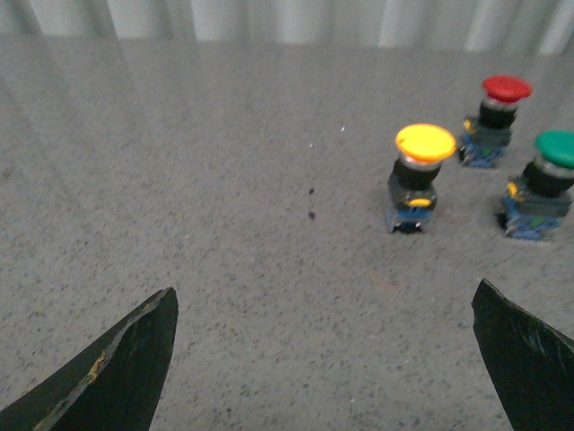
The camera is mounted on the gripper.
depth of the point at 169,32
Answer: about 64.9 centimeters
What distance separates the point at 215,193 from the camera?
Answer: about 31.5 centimeters
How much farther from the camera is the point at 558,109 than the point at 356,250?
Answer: about 16.2 centimeters
